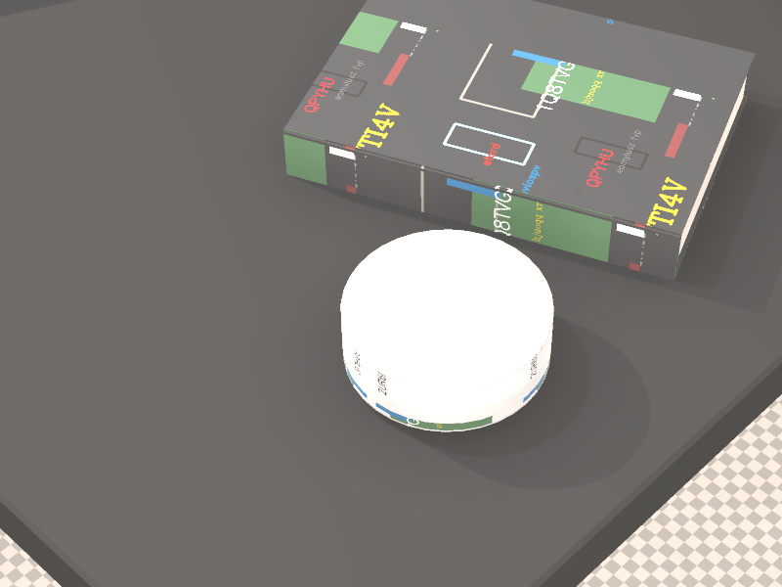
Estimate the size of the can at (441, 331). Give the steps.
True size ≈ 8.2 cm
Edges: (342, 331), (551, 331)
Apparent size = 551 - 342 = 209 px
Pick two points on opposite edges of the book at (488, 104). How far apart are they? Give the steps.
True size ≈ 18.4 cm
Edges: (328, 61), (718, 168)
Apparent size = √((718 - 328)² + (168 - 61)²) = 404 px
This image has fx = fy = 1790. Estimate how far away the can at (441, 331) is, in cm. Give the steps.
Depth = focal length · true size / apparent size = 1790 · 8.2 / 209 = 70.2 cm
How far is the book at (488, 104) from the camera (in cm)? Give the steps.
Depth = focal length · true size / apparent size = 1790 · 18.4 / 404 = 81.5 cm
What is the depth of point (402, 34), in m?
0.834
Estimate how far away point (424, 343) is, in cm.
69.8
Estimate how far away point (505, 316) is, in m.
0.706
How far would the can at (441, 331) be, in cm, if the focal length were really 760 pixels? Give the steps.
Depth = focal length · true size / apparent size = 760 · 8.2 / 209 = 29.8 cm
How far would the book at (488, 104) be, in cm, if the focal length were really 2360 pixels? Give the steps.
Depth = focal length · true size / apparent size = 2360 · 18.4 / 404 = 107.5 cm
